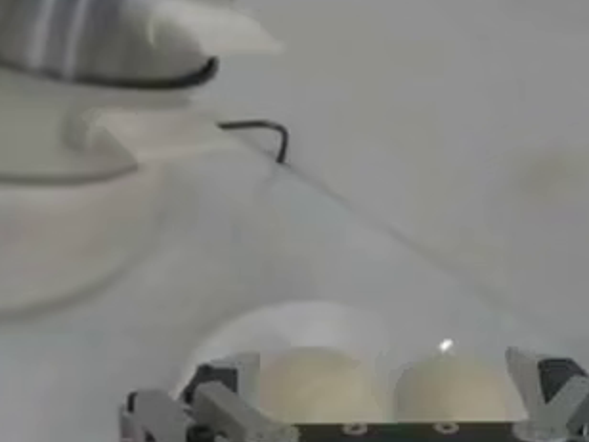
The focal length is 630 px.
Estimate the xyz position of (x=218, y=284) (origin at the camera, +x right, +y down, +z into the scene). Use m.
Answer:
(-0.052, 0.045, 0.456)

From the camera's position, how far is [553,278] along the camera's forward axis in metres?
0.600

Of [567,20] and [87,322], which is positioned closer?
[87,322]

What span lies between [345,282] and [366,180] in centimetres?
15.1

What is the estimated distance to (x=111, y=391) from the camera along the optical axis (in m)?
0.336

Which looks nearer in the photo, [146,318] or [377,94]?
[146,318]

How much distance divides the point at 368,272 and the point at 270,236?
0.114 meters

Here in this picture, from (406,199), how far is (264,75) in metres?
0.212

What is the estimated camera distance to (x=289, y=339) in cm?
43.0

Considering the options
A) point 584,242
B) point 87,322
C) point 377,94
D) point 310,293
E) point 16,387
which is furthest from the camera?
point 377,94

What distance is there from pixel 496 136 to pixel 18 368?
46.5 cm

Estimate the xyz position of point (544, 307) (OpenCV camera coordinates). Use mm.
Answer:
(250, 86, 608)

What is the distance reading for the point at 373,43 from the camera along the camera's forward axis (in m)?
0.648

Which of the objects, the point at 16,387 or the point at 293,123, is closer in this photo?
the point at 16,387

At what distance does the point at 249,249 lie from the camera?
1.668 ft

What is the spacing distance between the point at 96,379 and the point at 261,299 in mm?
158

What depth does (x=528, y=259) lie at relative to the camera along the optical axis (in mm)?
608

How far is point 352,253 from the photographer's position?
2.007 ft

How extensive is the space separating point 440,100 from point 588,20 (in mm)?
155

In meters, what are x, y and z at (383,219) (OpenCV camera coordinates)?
(0.096, -0.002, 0.668)

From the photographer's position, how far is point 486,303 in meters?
0.637

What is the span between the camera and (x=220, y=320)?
426 millimetres

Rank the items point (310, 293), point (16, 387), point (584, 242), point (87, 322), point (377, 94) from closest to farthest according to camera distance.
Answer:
point (16, 387) → point (87, 322) → point (310, 293) → point (584, 242) → point (377, 94)
